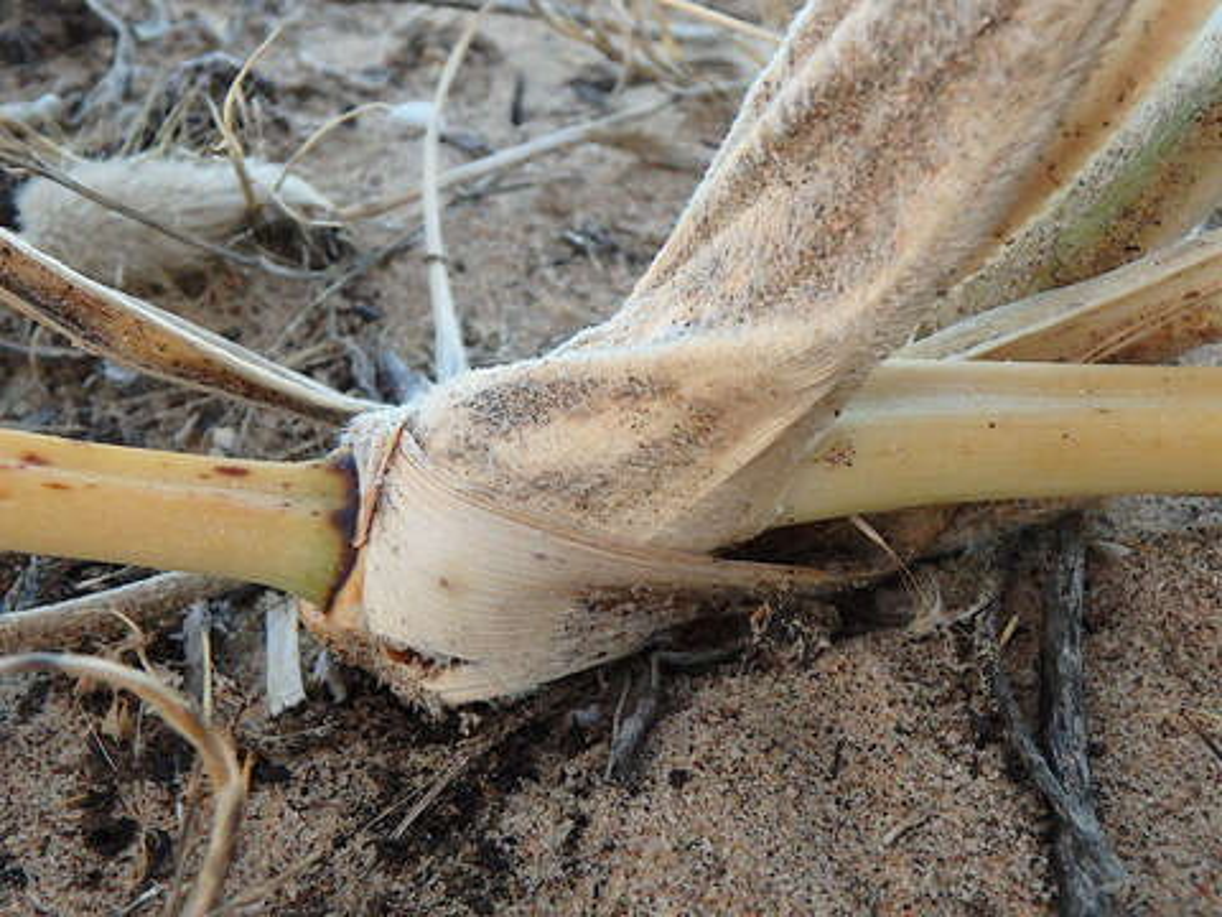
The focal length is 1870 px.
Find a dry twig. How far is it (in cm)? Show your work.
Pixel: (1034, 757)
Edges: (1001, 551), (1106, 887)
Size in the image = sqrt((1106 - 1001)^2 + (887 - 551)^2) = 352 px
Actual size: about 1.3 cm
Distance from the camera = focal length * actual size / size in the image = 1870 * 1.3 / 352 = 6.9 cm
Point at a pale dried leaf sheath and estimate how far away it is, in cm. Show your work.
Pixel: (507, 587)
Edges: (304, 607), (879, 571)
Size in the image = sqrt((879 - 304)^2 + (607 - 571)^2) = 576 px
Actual size: about 2.2 cm
Distance from the camera = focal length * actual size / size in the image = 1870 * 2.2 / 576 = 7.1 cm
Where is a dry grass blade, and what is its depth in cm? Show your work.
Pixel: (533, 151)
Edges: (339, 217), (742, 85)
Size in the image = sqrt((742 - 339)^2 + (217 - 85)^2) = 424 px
Actual size: about 2.4 cm
Distance from the camera = focal length * actual size / size in the image = 1870 * 2.4 / 424 = 10.6 cm
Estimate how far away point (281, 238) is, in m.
0.107
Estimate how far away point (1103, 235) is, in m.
0.080
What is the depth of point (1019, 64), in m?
0.060
